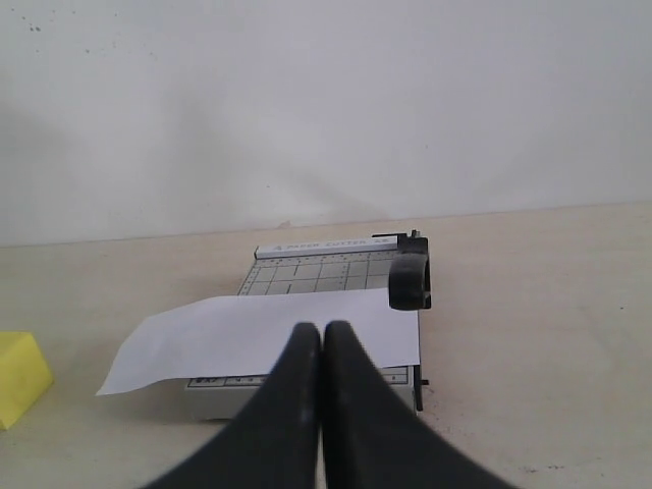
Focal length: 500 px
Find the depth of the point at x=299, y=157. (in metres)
Approximately 0.680 metres
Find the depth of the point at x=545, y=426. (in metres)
Approximately 0.353 metres
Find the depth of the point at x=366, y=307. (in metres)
Approximately 0.446 metres
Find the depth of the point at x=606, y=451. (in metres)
Approximately 0.327 metres
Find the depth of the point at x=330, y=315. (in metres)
Approximately 0.444 metres
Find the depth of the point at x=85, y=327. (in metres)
Approximately 0.576 metres
